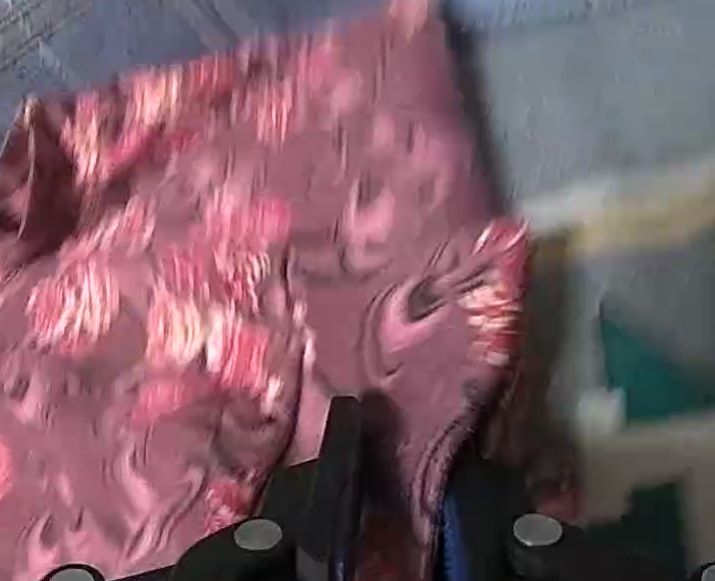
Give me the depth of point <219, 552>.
3.0 inches
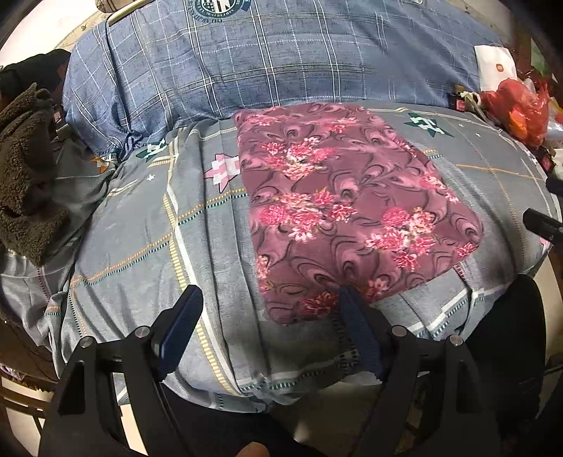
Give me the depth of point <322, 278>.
6.0 inches
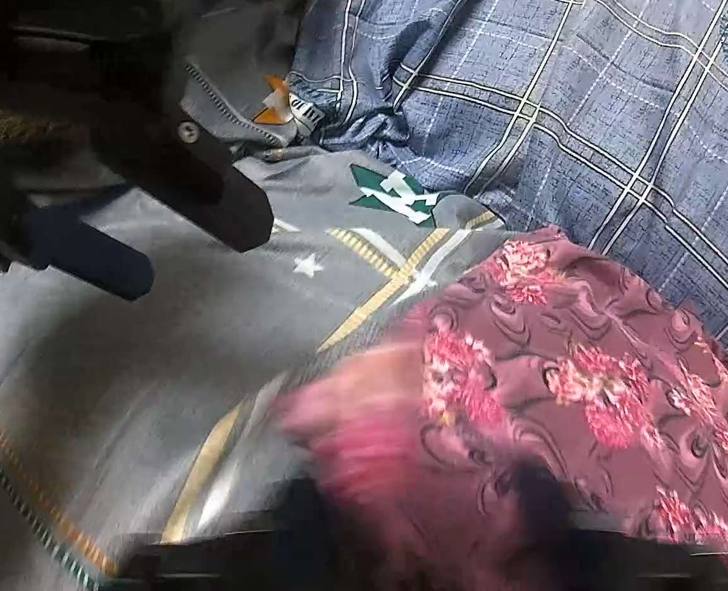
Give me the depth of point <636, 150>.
8.5 inches
